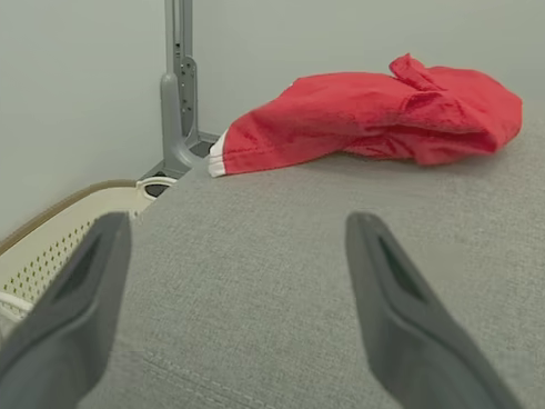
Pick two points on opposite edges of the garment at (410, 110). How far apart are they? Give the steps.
Real span ≈ 22.3 cm
Endpoints: (239, 118), (521, 106)
Span in the image = √((521 - 239)² + (118 - 106)²) = 282 px
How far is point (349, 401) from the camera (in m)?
0.274
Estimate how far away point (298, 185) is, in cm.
41.7
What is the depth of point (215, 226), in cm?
38.3
